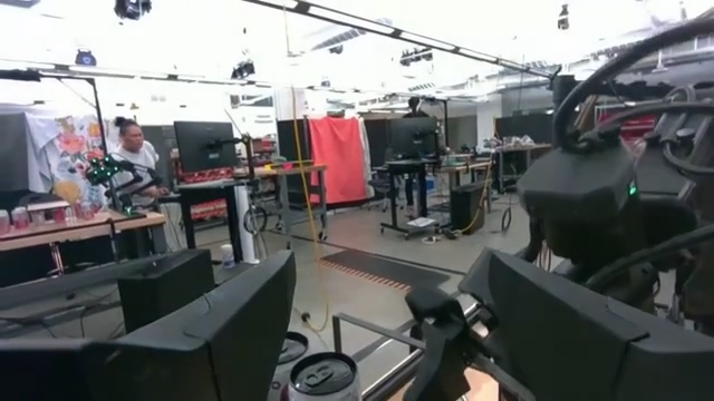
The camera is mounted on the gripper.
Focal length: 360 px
Does the silver can at (296, 344) lie left or right of the jaws? Answer: left
wrist cam: the white can at (324, 374) above or below the jaws' center line, how far
Give it in centimeters. Answer: 16.8 down
How far must I translate sideways so my jaws align with the white can at (324, 374)? Give it in centimeters. Answer: 3.9 left
From where this photo was taken, how far away is the silver can at (296, 344)? Give it in centimeters. Leave out the unit. Answer: 33.2
